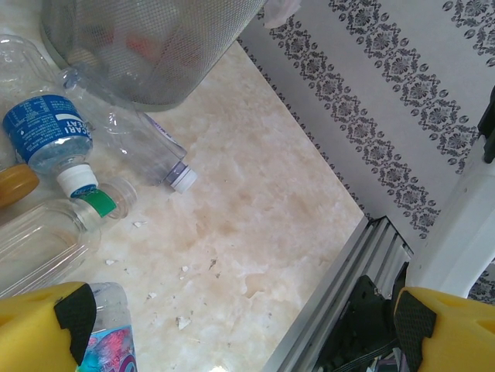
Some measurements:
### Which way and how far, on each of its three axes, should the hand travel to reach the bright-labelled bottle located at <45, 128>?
18 cm left, 0 cm up and 19 cm forward

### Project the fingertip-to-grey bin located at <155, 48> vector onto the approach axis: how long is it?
29 cm

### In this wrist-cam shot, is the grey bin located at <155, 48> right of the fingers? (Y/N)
N

